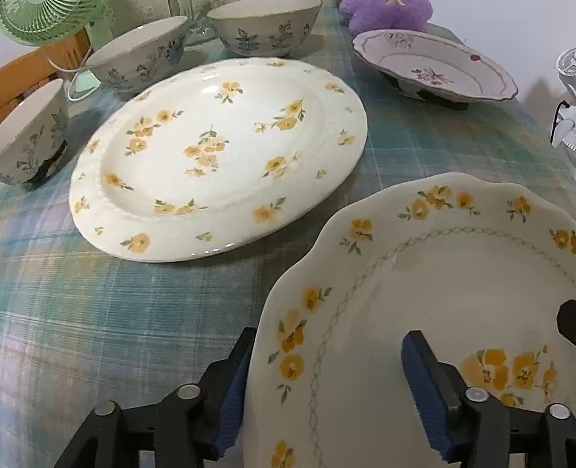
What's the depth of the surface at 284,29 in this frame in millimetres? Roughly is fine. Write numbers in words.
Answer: two hundred forty-nine millimetres
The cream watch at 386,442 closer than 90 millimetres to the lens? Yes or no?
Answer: no cream watch in view
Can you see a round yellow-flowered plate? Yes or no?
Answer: yes
